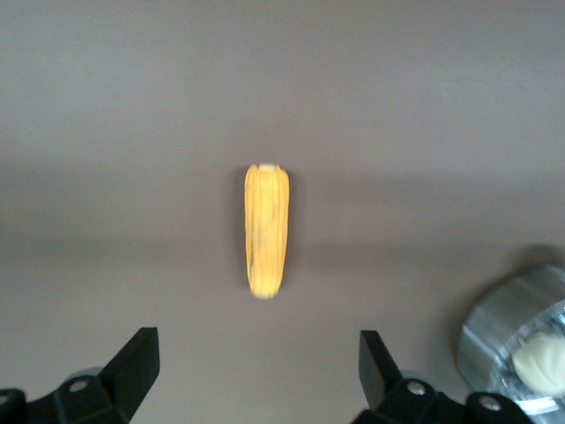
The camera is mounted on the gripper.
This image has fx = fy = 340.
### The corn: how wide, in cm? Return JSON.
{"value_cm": 4.9}

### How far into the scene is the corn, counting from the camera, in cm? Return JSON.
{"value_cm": 37.8}

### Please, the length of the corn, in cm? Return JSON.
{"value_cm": 15.9}

